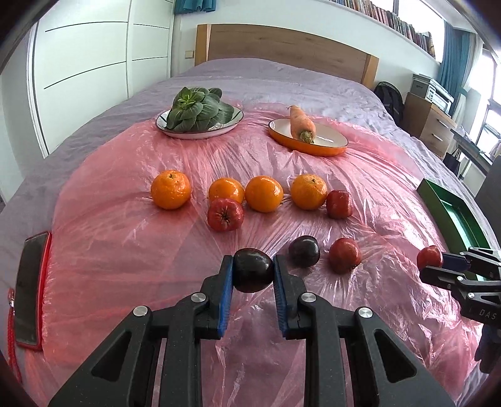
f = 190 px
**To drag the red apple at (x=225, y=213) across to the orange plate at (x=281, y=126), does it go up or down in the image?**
Up.

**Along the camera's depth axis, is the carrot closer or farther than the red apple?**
Farther.

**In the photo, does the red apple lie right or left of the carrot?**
Left.

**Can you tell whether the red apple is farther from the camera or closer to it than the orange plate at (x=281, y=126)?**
Closer.

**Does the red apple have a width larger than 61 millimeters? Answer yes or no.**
No.

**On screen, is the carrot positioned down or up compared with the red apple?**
Up.

